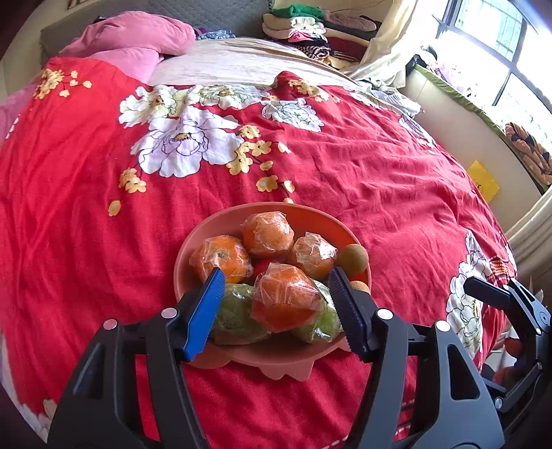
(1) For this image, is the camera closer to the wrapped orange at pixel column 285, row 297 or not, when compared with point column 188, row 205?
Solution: yes
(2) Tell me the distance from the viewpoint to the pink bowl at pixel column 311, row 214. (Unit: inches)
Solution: 7.4 inches
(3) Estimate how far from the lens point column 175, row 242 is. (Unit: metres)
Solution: 0.164 metres
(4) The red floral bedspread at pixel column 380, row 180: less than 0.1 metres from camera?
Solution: no
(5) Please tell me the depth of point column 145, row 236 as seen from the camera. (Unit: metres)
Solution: 0.156 metres
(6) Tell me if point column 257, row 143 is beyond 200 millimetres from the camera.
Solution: yes
